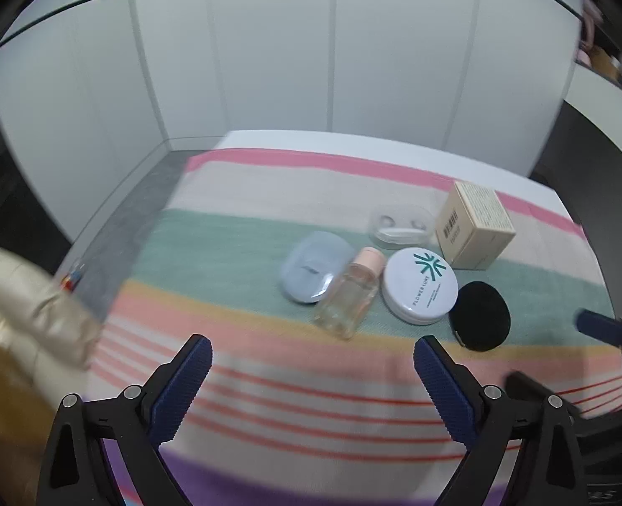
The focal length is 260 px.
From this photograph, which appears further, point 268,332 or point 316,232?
point 316,232

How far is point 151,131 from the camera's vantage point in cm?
102.1

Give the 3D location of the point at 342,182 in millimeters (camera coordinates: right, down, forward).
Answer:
(31, -70, 246)

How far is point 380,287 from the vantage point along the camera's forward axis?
17.4 cm

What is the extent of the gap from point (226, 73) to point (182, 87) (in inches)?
9.91

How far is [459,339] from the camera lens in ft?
0.477

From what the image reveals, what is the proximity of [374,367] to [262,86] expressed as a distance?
1.048m

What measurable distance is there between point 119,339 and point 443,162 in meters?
0.382

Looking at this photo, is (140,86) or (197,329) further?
(140,86)

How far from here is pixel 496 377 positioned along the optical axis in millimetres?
129

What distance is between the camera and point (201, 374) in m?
0.095

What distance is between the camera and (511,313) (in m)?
0.157

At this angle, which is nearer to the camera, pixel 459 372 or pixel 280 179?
pixel 459 372

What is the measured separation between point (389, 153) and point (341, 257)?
18.0cm

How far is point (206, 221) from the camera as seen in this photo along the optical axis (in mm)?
215

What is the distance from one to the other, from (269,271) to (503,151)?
1.086m

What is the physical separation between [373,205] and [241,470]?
22.7 cm

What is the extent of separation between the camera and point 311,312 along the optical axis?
0.538 ft

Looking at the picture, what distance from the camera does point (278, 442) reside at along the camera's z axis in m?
0.114

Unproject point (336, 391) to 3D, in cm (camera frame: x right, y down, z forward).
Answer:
(1.5, 8.0, 13.3)

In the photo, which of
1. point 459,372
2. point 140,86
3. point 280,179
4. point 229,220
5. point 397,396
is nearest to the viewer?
point 459,372

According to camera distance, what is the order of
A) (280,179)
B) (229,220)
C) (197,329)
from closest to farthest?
(197,329) < (229,220) < (280,179)

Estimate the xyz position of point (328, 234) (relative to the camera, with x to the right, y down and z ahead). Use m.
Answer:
(0.013, -0.013, 0.188)
